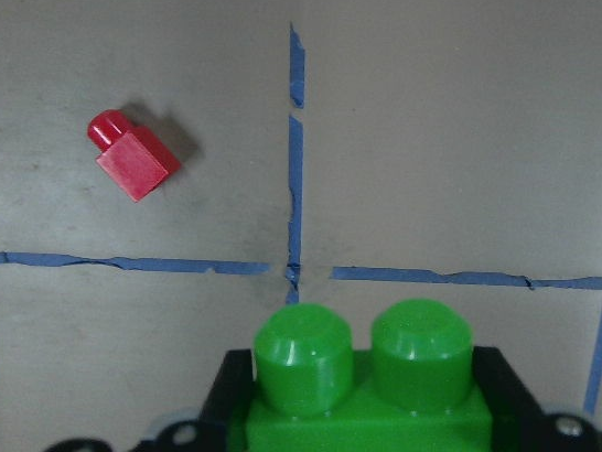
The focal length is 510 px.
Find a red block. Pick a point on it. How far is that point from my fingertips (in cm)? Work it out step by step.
Where the fingertips would meet: pixel (360, 372), depth ≈ 16.0 cm
Red block: pixel (136, 159), depth ≈ 32.7 cm
Forward = object depth − fingertip depth = 32.7 − 16.0 = 16.7 cm
Right of the fingertips ≈ -13.1 cm
Down from the fingertips ≈ -7.6 cm
Total distance = √(forward² + right² + down²) = √(16.7² + (-13.1)² + (-7.6)²) = 22.5 cm
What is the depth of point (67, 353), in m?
0.395
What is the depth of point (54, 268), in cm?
37.8
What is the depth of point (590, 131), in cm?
35.4
